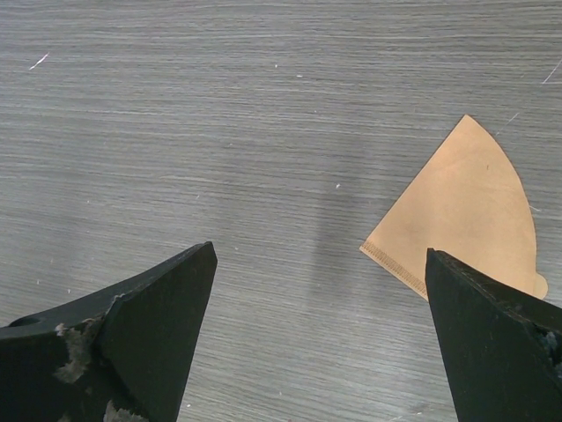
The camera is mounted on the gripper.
What is the projected distance from the fingertips to the brown paper coffee filter located at x=469, y=211 along the approach direction, in centimetres?
8.2 cm

How far left or right of the fingertips is the brown paper coffee filter located at x=469, y=211, in centimetres?
10.0 cm right

